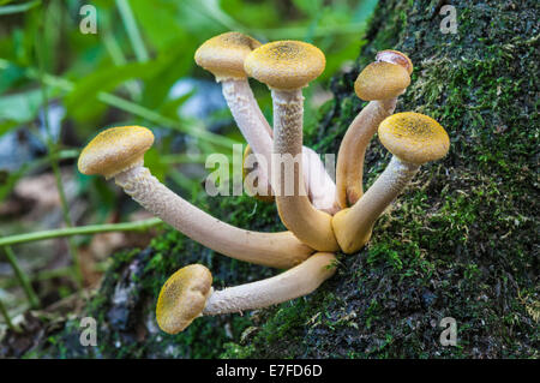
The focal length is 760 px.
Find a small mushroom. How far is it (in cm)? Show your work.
Pixel: (179, 210)
Endpoints: (88, 145), (292, 265)
Size in the image = √((292 − 88)² + (265 − 145)²) = 237 px
Actual size ≈ 8.0 cm
Depth = focal length × actual size / size in the image = 760 × 8.0 / 237 = 25.7 cm
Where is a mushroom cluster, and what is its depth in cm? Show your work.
Pixel: (291, 191)
Endpoints: (157, 299), (409, 79)
Size in the image = √((409 − 157)² + (299 − 79)²) = 335 px
Actual size ≈ 11.1 cm
Depth = focal length × actual size / size in the image = 760 × 11.1 / 335 = 25.2 cm
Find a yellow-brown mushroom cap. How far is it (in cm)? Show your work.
Pixel: (286, 64)
Endpoints: (244, 65), (325, 63)
Size in the image = √((325 − 244)² + (65 − 63)²) = 81 px
Actual size ≈ 2.4 cm
Depth = focal length × actual size / size in the image = 760 × 2.4 / 81 = 22.5 cm
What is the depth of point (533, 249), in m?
0.268
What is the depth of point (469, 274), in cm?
25.2
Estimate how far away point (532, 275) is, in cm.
26.8
